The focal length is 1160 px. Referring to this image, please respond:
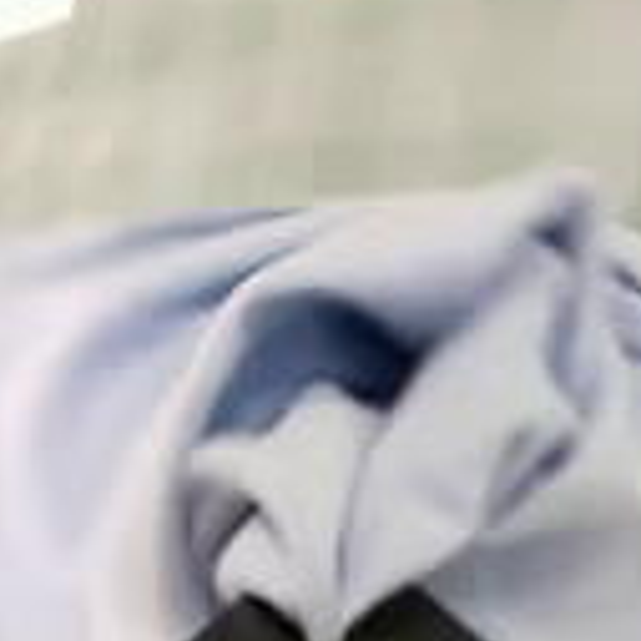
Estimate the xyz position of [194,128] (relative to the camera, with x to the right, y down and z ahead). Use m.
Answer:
(-0.056, -0.086, 0.520)

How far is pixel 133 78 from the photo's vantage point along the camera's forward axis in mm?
566

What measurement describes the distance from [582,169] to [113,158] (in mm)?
272

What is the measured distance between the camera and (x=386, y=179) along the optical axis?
0.43 metres

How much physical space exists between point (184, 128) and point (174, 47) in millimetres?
47

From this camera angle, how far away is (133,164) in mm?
550

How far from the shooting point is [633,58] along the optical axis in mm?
354

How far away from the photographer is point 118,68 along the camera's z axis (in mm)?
578

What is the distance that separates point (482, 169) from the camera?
0.39 meters

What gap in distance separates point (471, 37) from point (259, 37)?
0.12 metres

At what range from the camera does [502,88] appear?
0.39 m

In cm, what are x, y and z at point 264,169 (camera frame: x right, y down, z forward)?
(-2.3, -6.2, 47.9)

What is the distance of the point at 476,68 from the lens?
1.322ft

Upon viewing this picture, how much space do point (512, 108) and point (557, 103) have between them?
0.060 ft

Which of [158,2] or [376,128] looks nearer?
[376,128]

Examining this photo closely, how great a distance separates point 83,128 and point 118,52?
42 millimetres

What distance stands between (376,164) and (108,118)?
0.636ft

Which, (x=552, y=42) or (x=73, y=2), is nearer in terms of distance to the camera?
(x=552, y=42)

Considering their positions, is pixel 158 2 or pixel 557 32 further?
pixel 158 2

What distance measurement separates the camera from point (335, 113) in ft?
1.49

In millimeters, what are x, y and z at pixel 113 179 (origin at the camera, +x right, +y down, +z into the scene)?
(-100, -68, 560)
